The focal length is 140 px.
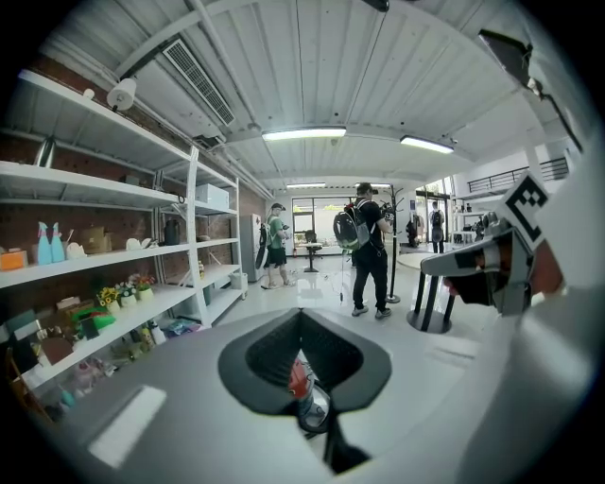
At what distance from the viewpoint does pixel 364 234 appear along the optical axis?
4.114ft

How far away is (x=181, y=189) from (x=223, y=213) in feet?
2.29

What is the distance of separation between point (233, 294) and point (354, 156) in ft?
12.68

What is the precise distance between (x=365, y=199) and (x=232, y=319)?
7.034 ft

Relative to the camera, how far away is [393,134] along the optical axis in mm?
1888

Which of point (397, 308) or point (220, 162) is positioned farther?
point (220, 162)

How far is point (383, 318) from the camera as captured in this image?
1.50m

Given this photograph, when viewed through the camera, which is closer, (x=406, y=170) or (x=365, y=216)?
(x=365, y=216)

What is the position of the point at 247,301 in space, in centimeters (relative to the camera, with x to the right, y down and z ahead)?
(-89.4, 94.1, 211.7)

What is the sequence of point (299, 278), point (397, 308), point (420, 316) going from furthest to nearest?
point (299, 278), point (397, 308), point (420, 316)

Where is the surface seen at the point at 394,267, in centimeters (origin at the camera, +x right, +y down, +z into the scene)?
(134.2, 37.0, 185.9)

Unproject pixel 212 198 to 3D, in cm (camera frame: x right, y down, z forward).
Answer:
(-108.1, -53.5, 149.6)

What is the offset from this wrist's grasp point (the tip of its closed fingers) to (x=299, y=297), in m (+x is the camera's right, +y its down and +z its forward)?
(-0.068, 0.852, 2.160)

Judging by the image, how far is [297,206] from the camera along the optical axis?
16.166 feet

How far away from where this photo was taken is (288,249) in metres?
5.30

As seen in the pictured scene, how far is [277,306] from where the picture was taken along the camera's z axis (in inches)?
77.00

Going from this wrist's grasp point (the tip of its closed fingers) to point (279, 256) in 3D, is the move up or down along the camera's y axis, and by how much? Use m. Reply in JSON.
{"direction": "down", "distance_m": 0.195}

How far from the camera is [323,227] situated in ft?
16.29

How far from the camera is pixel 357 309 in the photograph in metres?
1.63

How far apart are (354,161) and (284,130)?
2.43 metres

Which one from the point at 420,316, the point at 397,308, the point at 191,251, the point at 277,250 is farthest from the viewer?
the point at 277,250

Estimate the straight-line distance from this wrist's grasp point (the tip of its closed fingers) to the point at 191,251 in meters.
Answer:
1.43

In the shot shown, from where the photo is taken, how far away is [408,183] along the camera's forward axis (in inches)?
172.91

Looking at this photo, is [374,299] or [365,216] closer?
[365,216]

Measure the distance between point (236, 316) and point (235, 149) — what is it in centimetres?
313.6

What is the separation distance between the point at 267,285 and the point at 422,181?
5.72m

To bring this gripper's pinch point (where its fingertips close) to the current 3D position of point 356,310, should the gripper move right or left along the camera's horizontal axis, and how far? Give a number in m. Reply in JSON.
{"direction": "right", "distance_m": 0.669}
